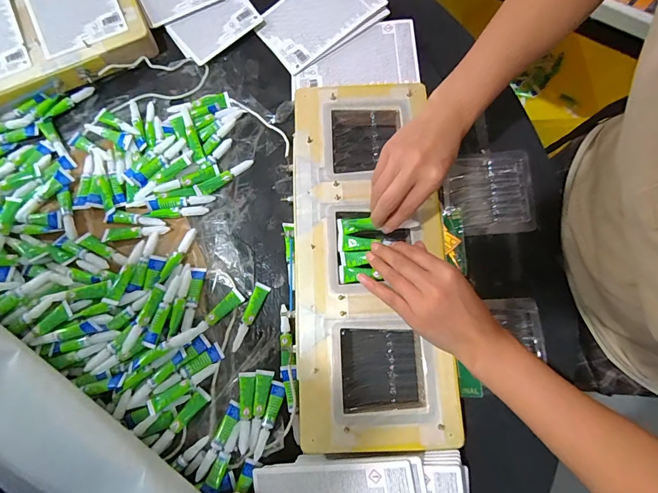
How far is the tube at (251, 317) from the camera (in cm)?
44.7
